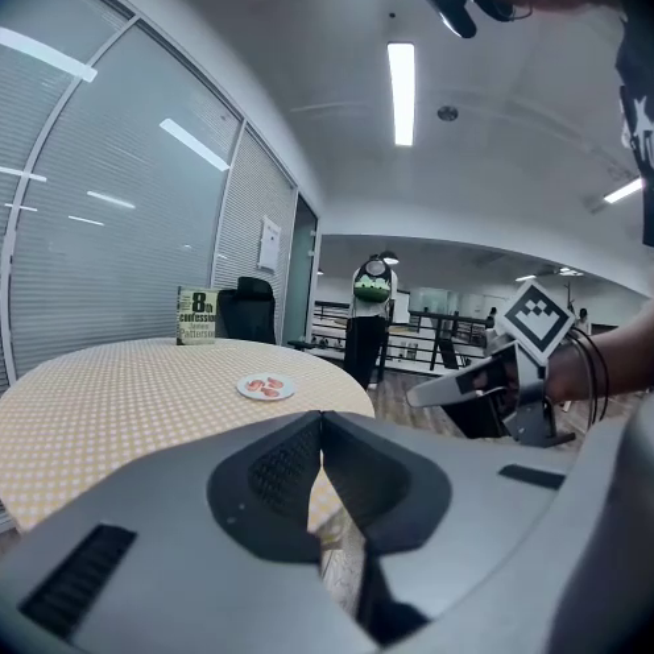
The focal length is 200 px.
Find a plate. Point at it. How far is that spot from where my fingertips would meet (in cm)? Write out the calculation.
Where the fingertips would meet: pixel (326, 405), depth ≈ 11.0 cm
Plate: pixel (248, 390), depth ≈ 45.6 cm
Ahead = object depth - fingertip depth = 45.6 - 11.0 = 34.6 cm
Right of the fingertips ≈ -16.6 cm
Down from the fingertips ≈ 13.5 cm
Straight-line distance = √(ahead² + right² + down²) = √(34.6² + (-16.6)² + 13.5²) = 40.7 cm
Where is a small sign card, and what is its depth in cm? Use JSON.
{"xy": [197, 315], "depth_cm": 79.7}
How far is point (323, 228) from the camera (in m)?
3.116
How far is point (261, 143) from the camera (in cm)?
140.6
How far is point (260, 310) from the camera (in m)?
1.543
